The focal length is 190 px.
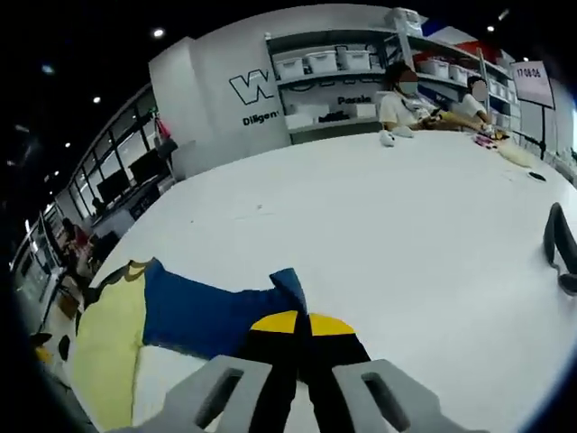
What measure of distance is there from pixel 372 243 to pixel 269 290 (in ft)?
0.523

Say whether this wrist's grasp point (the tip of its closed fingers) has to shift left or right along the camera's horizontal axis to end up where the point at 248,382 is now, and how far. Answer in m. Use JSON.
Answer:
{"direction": "left", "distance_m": 0.028}

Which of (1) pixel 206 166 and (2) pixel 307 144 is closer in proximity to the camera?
(2) pixel 307 144

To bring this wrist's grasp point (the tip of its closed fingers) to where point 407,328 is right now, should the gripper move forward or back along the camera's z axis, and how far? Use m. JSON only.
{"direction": "forward", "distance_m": 0.023}

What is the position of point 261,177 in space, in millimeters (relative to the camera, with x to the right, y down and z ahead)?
(-122, -157, 600)

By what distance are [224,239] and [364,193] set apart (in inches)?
11.92

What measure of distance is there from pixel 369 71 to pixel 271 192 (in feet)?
6.299

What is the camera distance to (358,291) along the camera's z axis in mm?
206

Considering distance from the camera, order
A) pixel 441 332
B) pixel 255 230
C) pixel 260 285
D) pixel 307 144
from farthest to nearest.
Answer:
pixel 307 144, pixel 255 230, pixel 260 285, pixel 441 332

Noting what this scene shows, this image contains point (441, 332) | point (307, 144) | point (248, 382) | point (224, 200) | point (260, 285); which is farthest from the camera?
point (307, 144)

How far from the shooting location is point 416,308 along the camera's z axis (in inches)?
6.51

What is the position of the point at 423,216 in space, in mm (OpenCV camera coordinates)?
(214, -16, 279)

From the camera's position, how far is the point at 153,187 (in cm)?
183.0

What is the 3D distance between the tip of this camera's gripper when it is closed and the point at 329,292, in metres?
0.094

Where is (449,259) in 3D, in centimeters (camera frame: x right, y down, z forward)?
(20.4, 4.6, 19.6)

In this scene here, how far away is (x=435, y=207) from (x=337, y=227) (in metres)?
0.195

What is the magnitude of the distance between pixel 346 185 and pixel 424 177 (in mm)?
203

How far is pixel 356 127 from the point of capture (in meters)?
2.079

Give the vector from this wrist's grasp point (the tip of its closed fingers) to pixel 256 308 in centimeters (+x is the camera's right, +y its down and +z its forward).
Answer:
(-6.3, 4.4, 8.1)

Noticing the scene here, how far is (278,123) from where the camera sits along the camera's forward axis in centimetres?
226.1

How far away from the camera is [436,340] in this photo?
12.7 cm

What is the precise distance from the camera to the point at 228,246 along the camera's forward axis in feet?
1.102

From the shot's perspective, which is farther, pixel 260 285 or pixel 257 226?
pixel 257 226

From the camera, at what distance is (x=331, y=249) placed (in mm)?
273

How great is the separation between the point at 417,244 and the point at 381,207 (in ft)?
0.357

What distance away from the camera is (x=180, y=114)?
5.946 ft

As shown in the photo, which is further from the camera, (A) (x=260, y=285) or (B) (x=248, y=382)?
(A) (x=260, y=285)
